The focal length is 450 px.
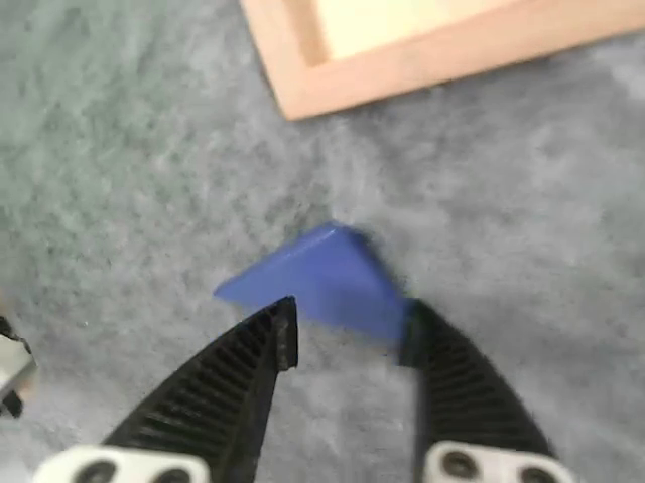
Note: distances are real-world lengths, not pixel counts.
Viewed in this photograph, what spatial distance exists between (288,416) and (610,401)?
0.11 meters

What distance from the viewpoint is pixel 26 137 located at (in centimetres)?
14.3

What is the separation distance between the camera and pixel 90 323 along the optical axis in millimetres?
180

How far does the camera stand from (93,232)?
15.6 centimetres

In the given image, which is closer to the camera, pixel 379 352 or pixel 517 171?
pixel 517 171

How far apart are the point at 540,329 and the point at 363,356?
0.06 meters

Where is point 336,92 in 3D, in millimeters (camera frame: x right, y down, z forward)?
(1, -33, 100)

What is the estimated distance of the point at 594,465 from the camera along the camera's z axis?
14.6 cm

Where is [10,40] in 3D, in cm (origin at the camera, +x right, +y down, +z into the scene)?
(-9.0, -5.7, 12.6)

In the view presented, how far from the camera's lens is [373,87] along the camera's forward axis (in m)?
0.10

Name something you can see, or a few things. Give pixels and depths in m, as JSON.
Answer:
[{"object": "dark blue triangle", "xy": [323, 277], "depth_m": 0.129}]

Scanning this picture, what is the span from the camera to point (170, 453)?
0.248ft

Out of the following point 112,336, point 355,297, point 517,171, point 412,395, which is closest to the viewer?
point 517,171

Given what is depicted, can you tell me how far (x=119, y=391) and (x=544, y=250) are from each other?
0.18 m

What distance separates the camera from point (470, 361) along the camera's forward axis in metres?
0.10

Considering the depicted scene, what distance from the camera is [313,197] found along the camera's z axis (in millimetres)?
126

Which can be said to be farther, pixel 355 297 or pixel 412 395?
pixel 412 395

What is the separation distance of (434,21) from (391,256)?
0.06 meters
